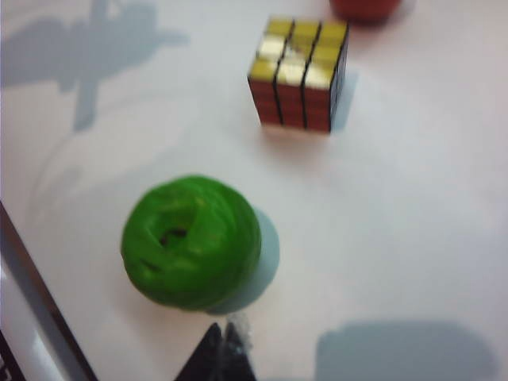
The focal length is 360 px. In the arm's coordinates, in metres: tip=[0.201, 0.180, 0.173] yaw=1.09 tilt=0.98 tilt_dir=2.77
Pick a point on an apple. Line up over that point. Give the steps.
Apple: at (190, 243)
Where the gripper would land: (281, 344)
Error right in the image ~ -0.040 m
Error up in the image ~ 0.046 m
Image right, in the arm's axes = (cos(yaw), sin(yaw)) = (cos(1.09), sin(1.09)) = (0.462, 0.887)
Image up, in the arm's axes = (-sin(yaw), cos(yaw)) = (-0.887, 0.462)
Move = error right * image right + error up * image up = -0.040 * (0.462, 0.887) + 0.046 * (-0.887, 0.462) = (-0.059, -0.014) m
New position = tip + move = (0.201, 0.180) + (-0.059, -0.014) = (0.142, 0.166) m
Distance to move = sqrt((-0.059)**2 + (-0.014)**2) = 0.061 m
Lined up to begin with (within 0.02 m)? 0.061 >= 0.02, so no
